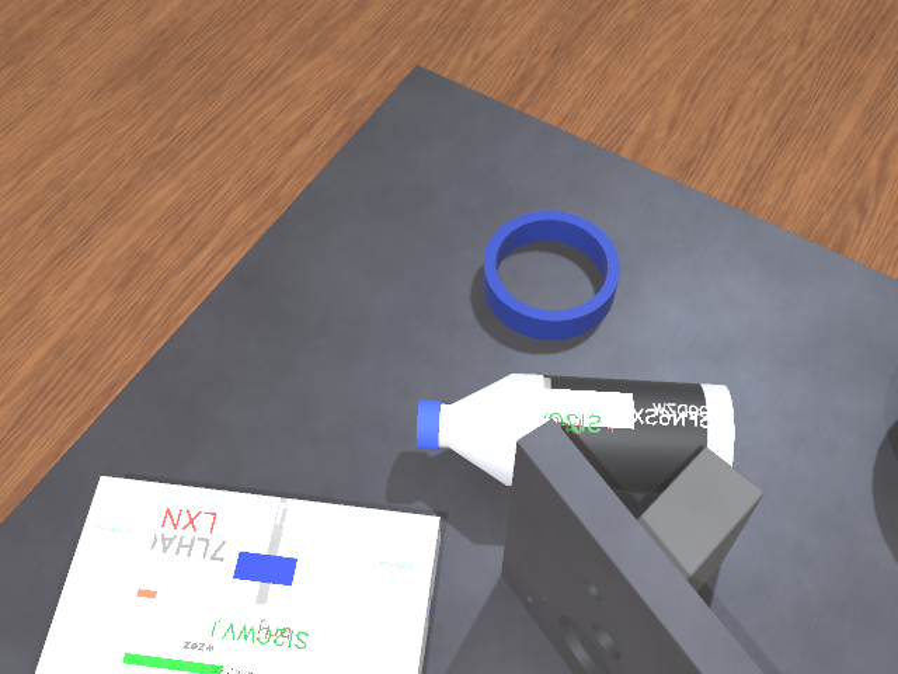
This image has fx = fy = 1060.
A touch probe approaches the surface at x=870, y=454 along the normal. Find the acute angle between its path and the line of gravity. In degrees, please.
approximately 0°
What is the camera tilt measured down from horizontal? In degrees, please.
approximately 58°
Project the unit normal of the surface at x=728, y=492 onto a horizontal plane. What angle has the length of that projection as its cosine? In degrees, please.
approximately 90°
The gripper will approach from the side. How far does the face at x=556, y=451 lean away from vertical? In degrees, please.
approximately 90°
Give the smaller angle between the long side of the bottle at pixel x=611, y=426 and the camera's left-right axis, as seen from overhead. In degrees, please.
approximately 4°
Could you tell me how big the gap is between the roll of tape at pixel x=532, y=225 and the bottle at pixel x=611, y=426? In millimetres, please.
approximately 53 millimeters
